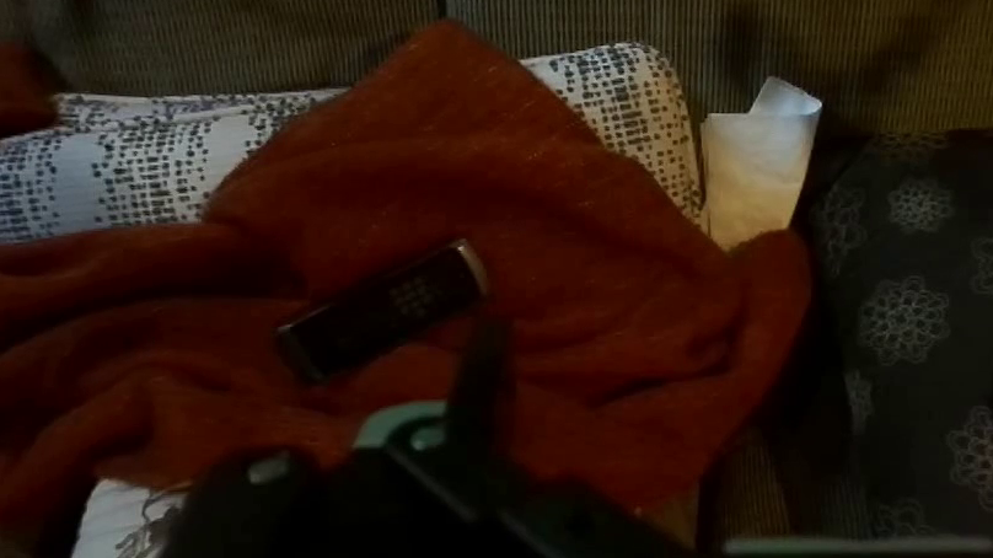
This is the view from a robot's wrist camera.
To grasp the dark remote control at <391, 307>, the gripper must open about 5.1 centimeters.
